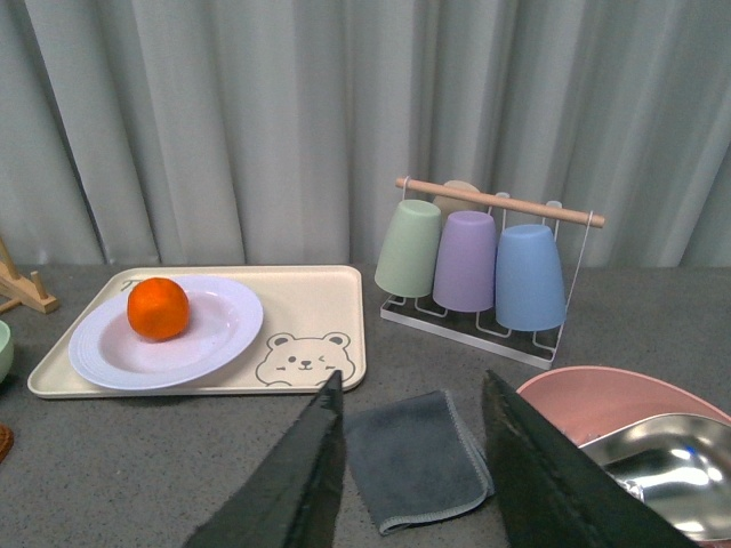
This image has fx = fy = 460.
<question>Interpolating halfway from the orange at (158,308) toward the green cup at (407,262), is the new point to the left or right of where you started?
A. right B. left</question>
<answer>A</answer>
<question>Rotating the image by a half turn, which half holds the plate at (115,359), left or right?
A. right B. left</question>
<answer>A</answer>
